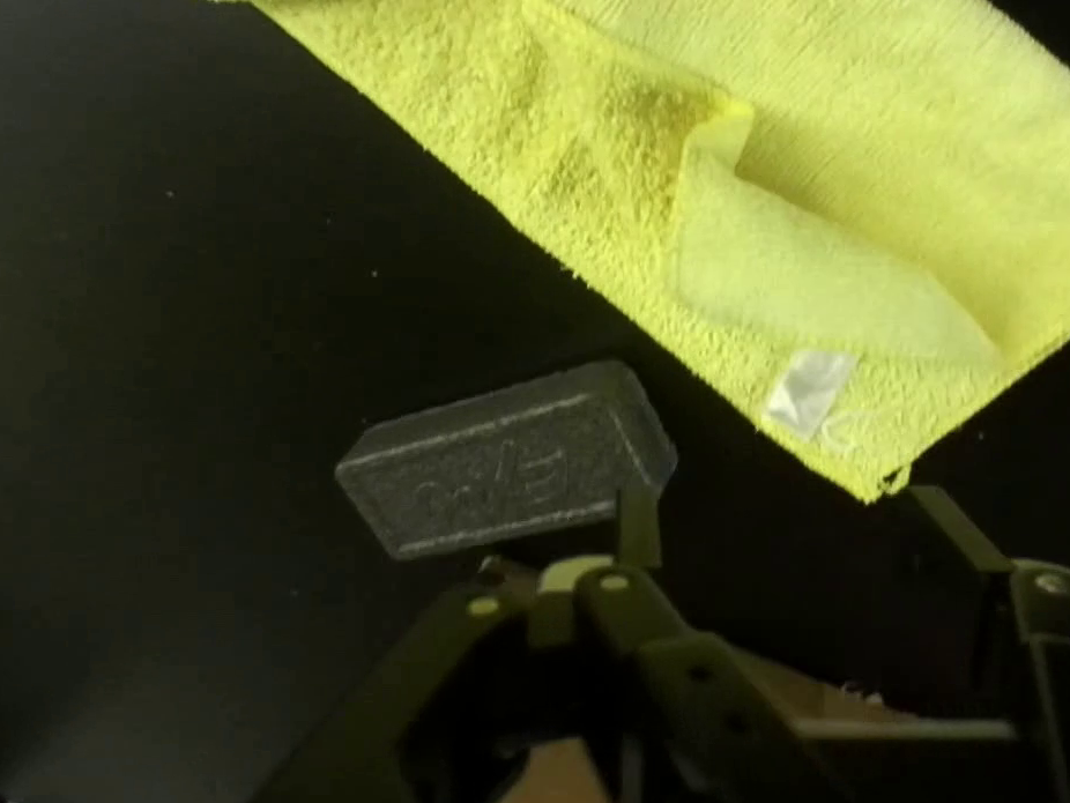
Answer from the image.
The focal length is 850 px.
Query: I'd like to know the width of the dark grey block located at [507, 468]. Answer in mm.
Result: Somewhere near 56 mm.
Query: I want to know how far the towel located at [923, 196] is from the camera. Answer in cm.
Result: 24.2 cm from the camera.
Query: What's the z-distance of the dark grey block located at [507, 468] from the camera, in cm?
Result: Close to 31.5 cm.
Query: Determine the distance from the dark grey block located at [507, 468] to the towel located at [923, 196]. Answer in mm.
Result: About 169 mm.
